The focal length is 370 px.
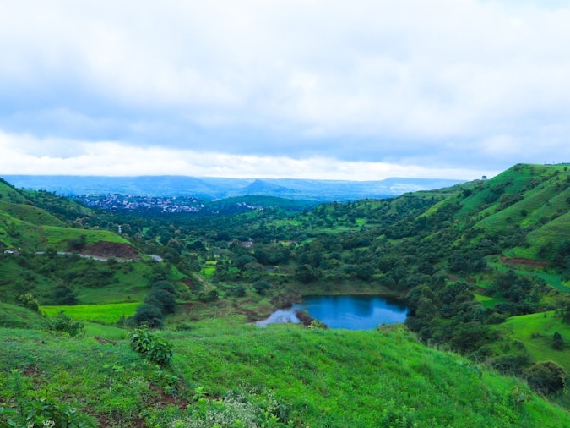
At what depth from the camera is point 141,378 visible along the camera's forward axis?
392 inches

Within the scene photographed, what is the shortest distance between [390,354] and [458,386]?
2763 mm

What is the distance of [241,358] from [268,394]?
3.22 m

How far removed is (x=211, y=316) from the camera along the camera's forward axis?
5989cm

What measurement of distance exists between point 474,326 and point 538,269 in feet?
102

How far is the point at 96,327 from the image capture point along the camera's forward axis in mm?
26235

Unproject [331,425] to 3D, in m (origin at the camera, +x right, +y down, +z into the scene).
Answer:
(1.25, 5.56, 9.81)

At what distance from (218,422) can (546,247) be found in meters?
82.8

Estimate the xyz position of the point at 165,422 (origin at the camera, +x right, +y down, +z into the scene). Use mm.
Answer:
(-2423, 4286, 7860)

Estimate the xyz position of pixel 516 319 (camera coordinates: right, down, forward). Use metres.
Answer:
(31.56, 14.30, 49.06)

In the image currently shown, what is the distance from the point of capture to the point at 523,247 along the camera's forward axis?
74067mm

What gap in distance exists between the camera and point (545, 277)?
64955 millimetres

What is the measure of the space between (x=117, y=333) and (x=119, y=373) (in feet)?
52.3

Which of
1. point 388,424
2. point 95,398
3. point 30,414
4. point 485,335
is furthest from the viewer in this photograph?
point 485,335

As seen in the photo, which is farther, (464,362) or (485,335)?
(485,335)

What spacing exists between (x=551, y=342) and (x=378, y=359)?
126 feet

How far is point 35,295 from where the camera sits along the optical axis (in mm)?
56102

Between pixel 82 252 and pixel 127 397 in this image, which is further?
pixel 82 252

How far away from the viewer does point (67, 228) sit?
81020 mm

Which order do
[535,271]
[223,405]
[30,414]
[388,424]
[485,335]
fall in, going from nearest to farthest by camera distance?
[30,414] < [223,405] < [388,424] < [485,335] < [535,271]

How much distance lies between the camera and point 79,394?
912cm

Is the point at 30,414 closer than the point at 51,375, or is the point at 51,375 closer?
the point at 30,414

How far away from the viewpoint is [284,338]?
1518 cm
